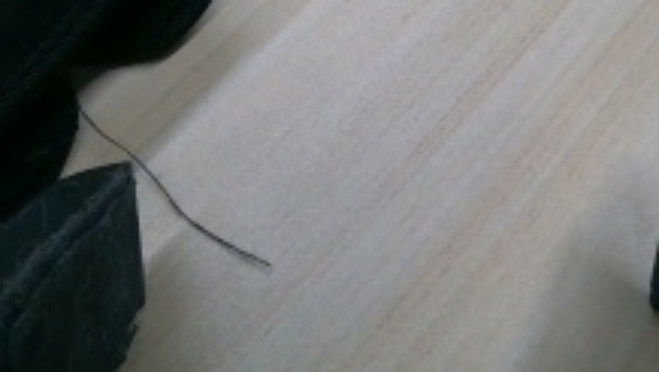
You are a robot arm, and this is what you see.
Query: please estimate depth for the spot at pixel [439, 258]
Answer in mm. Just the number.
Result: 109
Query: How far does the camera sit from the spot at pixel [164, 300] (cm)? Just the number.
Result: 10.7
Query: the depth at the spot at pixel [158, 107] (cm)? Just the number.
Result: 12.2
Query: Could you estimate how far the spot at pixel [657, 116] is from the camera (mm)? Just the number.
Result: 120
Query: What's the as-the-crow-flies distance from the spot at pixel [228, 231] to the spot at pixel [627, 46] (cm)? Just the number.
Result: 8.4
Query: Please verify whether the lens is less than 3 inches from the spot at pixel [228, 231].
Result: no
